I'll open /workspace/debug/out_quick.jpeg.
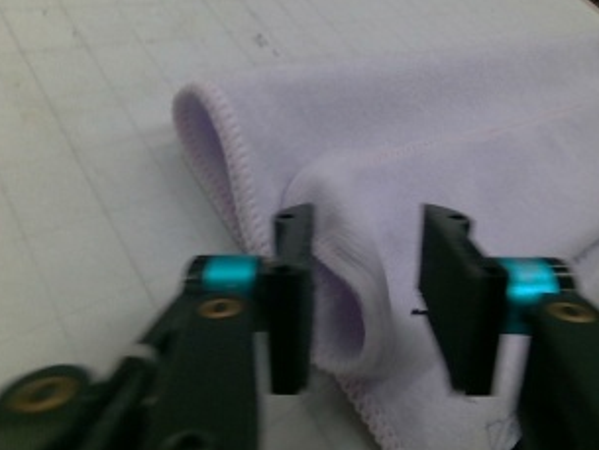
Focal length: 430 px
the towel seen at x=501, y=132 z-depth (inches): 6.9
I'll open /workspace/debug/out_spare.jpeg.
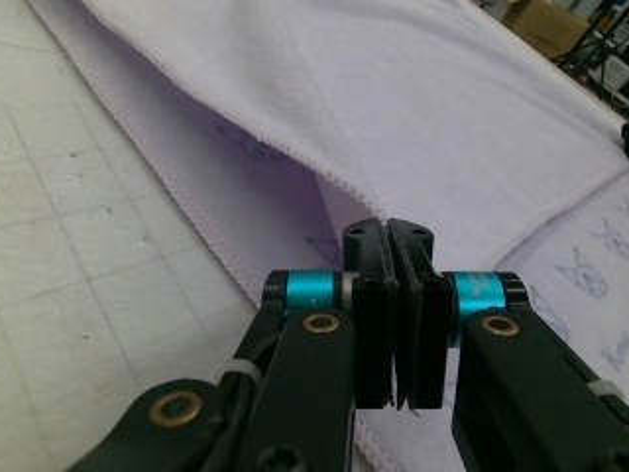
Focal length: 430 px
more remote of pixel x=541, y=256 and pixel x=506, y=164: pixel x=506, y=164
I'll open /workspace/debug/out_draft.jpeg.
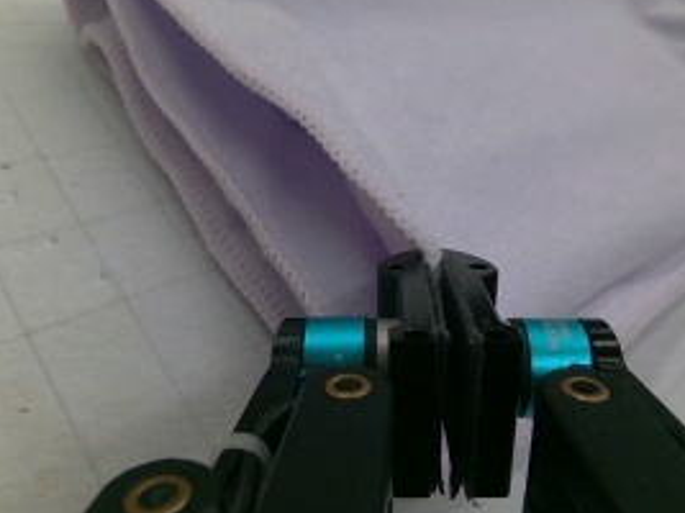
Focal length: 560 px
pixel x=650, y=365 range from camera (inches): 6.6
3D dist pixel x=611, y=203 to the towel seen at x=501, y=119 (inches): 2.0
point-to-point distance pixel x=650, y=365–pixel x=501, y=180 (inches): 3.0
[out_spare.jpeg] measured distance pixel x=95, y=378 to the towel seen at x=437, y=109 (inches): 8.7
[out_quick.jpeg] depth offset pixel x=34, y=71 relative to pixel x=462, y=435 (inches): 2.0
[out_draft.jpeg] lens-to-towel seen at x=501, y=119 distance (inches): 8.1
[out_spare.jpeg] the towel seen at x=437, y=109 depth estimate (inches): 9.9
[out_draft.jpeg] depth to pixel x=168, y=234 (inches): 5.6
